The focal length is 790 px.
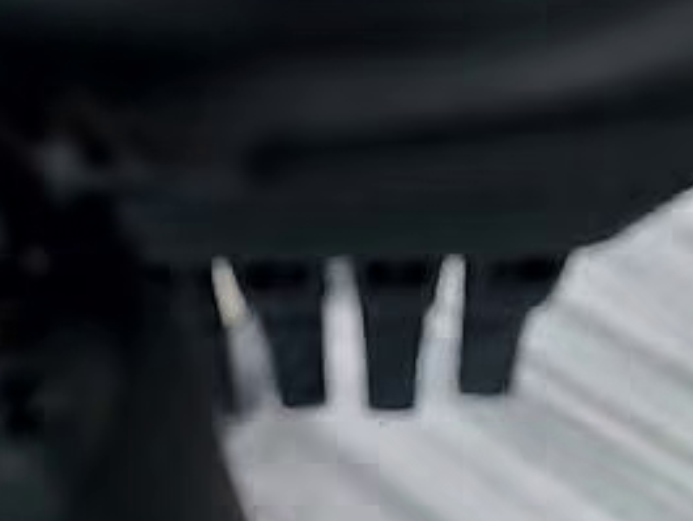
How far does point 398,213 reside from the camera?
0.218 ft

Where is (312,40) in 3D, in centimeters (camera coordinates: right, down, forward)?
(-0.2, -1.4, 5.6)

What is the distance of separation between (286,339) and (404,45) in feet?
0.27

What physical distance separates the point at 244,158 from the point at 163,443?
0.03 metres

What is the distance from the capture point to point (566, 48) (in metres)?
0.06

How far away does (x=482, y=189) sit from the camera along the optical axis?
0.212 feet

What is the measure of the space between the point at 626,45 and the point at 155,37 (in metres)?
0.03

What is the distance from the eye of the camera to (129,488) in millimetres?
71

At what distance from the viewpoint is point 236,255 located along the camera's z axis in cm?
7.0

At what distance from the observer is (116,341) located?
71 millimetres

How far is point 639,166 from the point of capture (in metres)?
0.06

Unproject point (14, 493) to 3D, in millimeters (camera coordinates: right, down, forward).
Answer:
(-28, 20, 65)

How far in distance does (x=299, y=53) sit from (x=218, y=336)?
0.07 meters

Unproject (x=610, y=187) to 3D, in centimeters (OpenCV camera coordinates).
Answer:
(2.1, -0.6, 6.4)

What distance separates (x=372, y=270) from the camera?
0.11 metres

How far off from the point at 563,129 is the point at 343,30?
0.02 meters

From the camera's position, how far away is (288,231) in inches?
2.68
